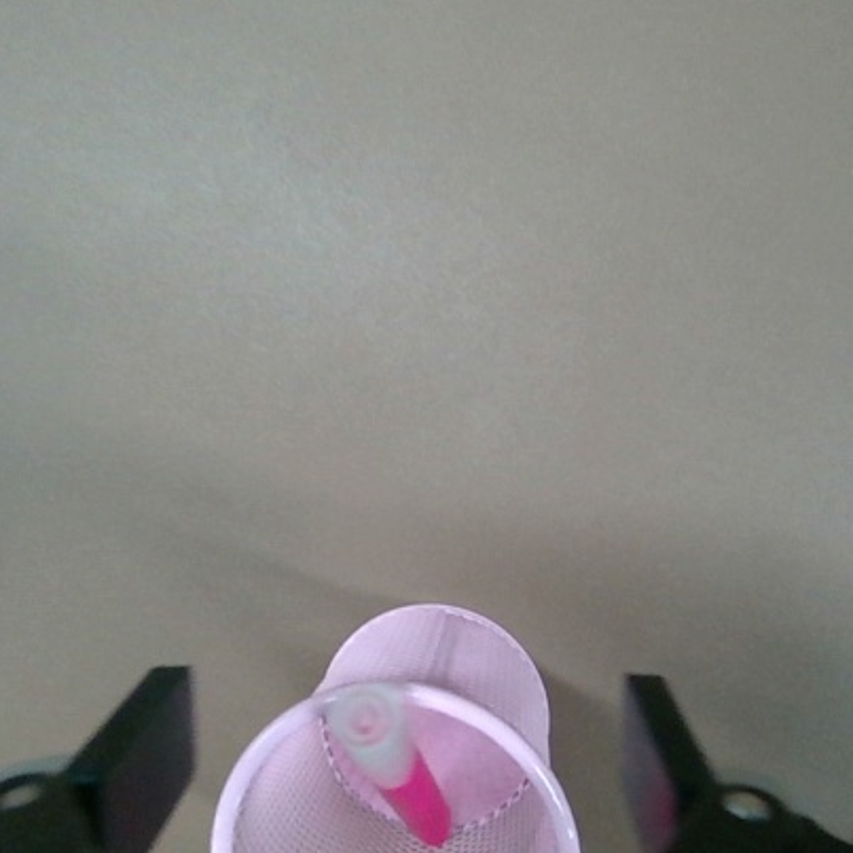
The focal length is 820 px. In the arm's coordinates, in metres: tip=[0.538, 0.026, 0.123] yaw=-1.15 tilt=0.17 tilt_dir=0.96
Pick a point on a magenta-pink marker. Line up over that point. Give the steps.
Magenta-pink marker: pixel (365, 718)
Where the gripper would land: (433, 677)
Gap right in the image ≈ -0.013 m
Gap up in the image ≈ -0.004 m
Image right, in the arm's axes = (cos(yaw), sin(yaw)) = (cos(-1.15), sin(-1.15)) = (0.408, -0.913)
Image up, in the arm's axes = (-sin(yaw), cos(yaw)) = (0.913, 0.408)
Move = gap right * image right + gap up * image up = -0.013 * (0.408, -0.913) + (-0.004) * (0.913, 0.408) = (-0.009, 0.010) m
Goal = tip + move = (0.538, 0.026) + (-0.009, 0.010) = (0.529, 0.036) m
Distance to move = sqrt((-0.009)^2 + 0.010^2) = 0.013 m
Already lined up (within 0.02 m)? 0.013 < 0.02, so yes
